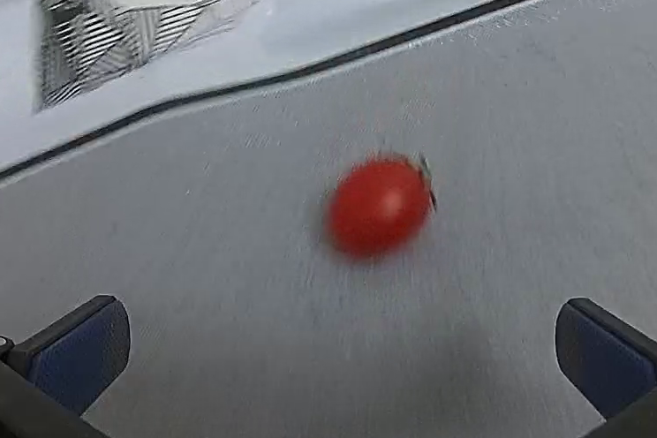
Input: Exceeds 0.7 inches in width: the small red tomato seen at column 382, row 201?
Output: Yes
